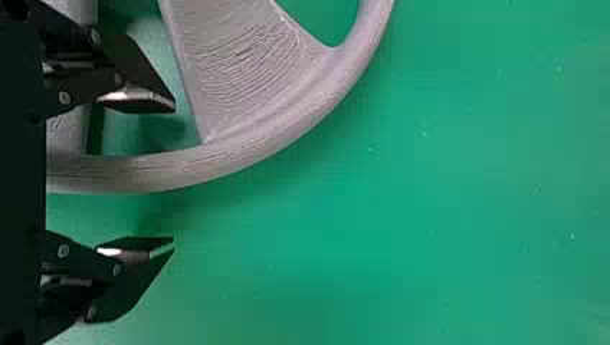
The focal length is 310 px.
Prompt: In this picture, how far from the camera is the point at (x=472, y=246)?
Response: Roughly 0.264 meters from the viewpoint.

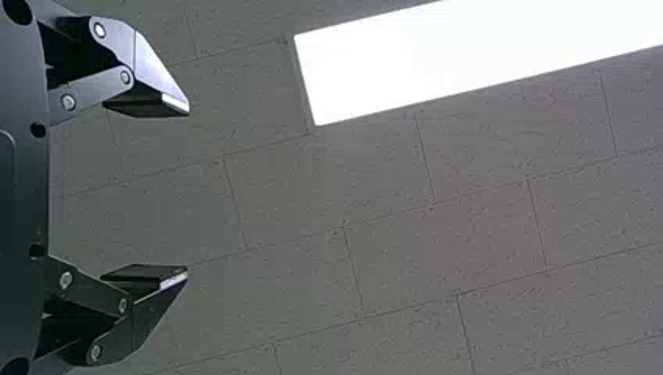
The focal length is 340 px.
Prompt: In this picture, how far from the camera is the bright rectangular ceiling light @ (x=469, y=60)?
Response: Roughly 1.011 meters from the viewpoint.

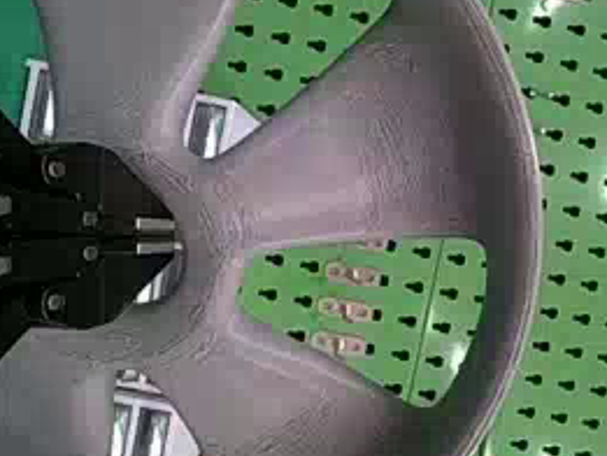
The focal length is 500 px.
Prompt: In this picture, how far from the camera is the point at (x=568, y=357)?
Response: Roughly 0.673 meters from the viewpoint.

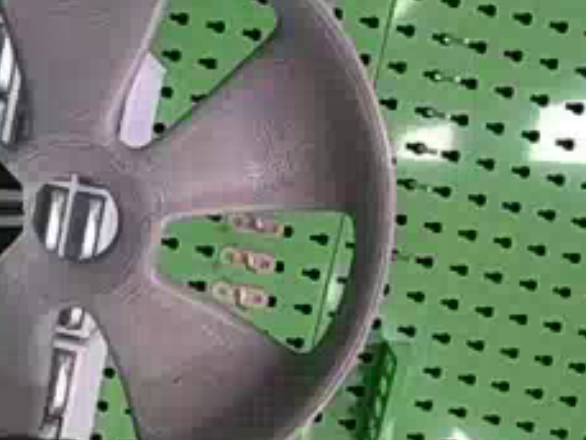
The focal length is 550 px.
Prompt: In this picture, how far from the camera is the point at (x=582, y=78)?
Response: Roughly 0.778 meters from the viewpoint.

